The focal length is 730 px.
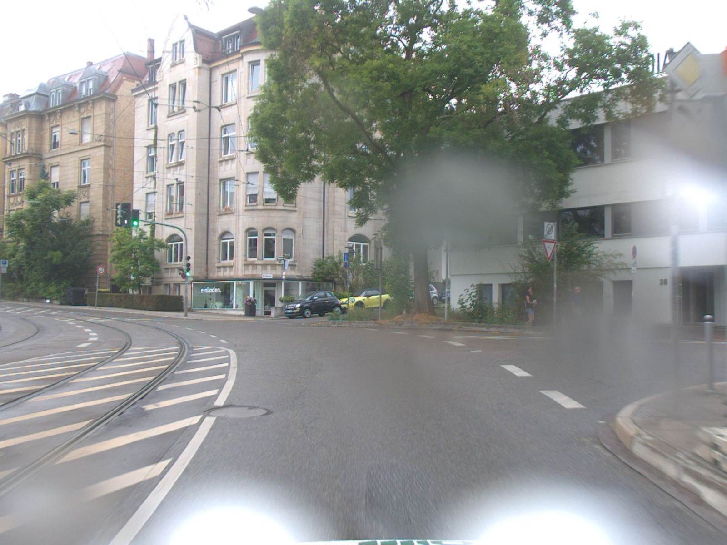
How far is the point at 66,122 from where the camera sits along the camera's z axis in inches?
2722

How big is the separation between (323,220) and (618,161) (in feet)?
83.8

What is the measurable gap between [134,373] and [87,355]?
5.02 m

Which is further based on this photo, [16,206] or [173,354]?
[16,206]

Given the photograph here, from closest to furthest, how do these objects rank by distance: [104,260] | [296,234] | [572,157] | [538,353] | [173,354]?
[538,353] → [173,354] → [572,157] → [296,234] → [104,260]

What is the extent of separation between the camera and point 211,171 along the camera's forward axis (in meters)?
54.2

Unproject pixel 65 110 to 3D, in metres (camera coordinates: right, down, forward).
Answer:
(-27.81, -14.41, 69.00)

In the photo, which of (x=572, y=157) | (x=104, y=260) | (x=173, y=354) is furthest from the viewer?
(x=104, y=260)

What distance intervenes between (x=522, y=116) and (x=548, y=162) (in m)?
2.97

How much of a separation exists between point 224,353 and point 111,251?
46.2 metres

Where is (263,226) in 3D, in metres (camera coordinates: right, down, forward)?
(-6.78, -2.97, 49.88)

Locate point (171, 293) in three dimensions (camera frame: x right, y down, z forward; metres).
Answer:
(-14.53, 1.49, 55.83)

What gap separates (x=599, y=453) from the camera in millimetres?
6558

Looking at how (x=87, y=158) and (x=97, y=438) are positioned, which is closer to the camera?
(x=97, y=438)

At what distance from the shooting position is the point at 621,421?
738cm

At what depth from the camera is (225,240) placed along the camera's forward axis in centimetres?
5310

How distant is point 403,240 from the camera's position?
27374 mm

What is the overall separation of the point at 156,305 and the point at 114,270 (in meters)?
15.6

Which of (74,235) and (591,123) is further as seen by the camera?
(74,235)

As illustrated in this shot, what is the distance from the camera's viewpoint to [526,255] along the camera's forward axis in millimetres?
34358

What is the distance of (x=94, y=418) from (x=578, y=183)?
27.9 meters

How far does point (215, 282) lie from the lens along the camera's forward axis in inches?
2096

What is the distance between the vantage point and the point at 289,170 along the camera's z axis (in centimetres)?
3278
